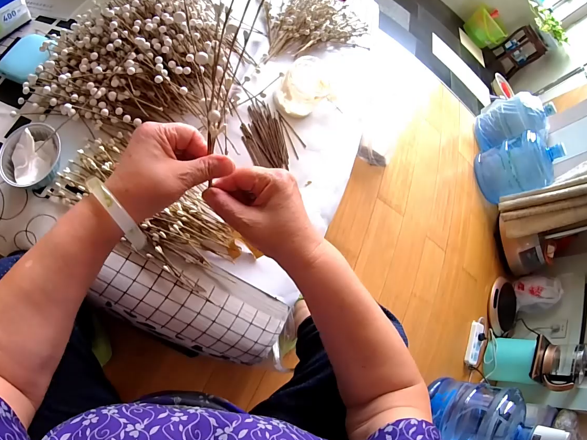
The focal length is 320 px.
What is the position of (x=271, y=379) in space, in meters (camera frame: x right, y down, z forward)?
(-0.042, 0.412, 0.760)

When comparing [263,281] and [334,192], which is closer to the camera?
[263,281]

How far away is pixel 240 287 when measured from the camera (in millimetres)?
375

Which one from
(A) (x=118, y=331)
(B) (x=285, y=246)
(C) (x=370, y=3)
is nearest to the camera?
(B) (x=285, y=246)

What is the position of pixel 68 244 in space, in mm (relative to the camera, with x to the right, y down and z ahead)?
(-169, 16, 198)

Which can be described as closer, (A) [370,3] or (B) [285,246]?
(B) [285,246]

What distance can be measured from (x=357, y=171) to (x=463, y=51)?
5.688 ft

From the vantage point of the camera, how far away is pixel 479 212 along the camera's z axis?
133.6 cm

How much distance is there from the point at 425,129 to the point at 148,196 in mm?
1298

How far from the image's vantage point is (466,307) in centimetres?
115.8

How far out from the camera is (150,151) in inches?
9.12

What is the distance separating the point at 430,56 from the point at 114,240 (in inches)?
72.62

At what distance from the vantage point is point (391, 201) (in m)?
1.061

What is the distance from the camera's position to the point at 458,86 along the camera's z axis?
159.9 cm

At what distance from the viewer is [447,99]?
1.420 metres

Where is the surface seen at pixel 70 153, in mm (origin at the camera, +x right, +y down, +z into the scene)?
(-263, -89, 314)

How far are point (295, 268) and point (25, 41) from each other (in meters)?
0.492

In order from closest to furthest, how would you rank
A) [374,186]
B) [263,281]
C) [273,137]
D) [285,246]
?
[285,246], [263,281], [273,137], [374,186]

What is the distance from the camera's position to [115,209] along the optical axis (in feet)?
0.714

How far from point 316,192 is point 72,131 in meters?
0.339

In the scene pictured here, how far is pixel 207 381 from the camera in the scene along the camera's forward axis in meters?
0.697

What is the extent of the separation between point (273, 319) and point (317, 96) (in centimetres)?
30.3

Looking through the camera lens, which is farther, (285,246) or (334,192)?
(334,192)
